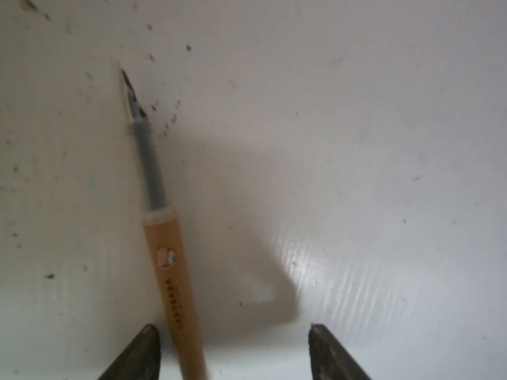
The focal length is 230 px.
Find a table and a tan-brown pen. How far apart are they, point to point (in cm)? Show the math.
Table: at (408, 180), depth: about 9.6 cm
Tan-brown pen: at (171, 273), depth: about 8.4 cm
Gap in the image plane: about 10.0 cm
Depth gap = 9.6 - 8.4 = 1.2 cm
Distance = sqrt(gap in the image plane^2 + depth gap^2) = sqrt(10.0^2 + 1.2^2) = 10.1 cm
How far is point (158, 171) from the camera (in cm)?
8.3
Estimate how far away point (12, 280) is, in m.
0.08
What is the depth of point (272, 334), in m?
0.11
